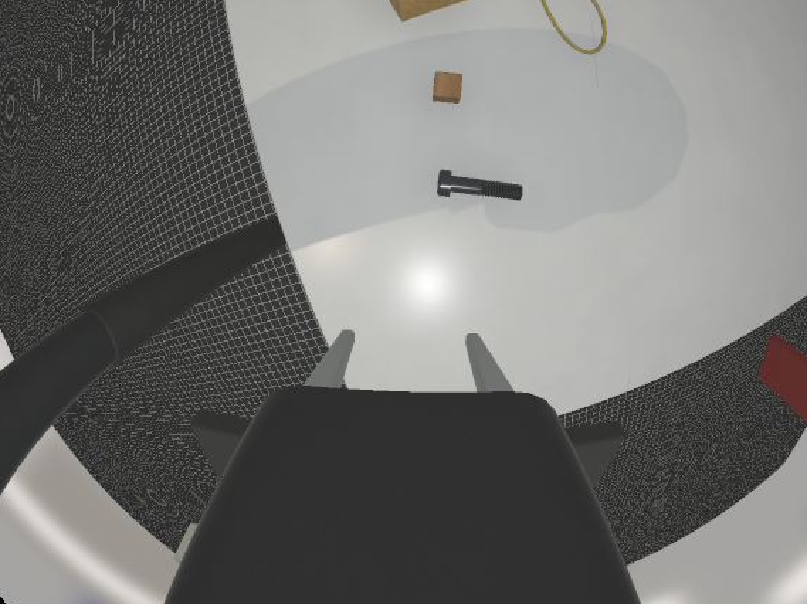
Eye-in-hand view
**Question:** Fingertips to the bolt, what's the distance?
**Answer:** 13.1 cm

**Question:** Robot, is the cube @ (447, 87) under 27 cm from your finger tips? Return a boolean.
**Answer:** true

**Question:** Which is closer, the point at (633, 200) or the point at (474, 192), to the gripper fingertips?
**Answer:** the point at (474, 192)

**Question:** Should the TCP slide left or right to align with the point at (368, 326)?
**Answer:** left

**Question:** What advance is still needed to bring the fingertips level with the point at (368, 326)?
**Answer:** 13.0 cm

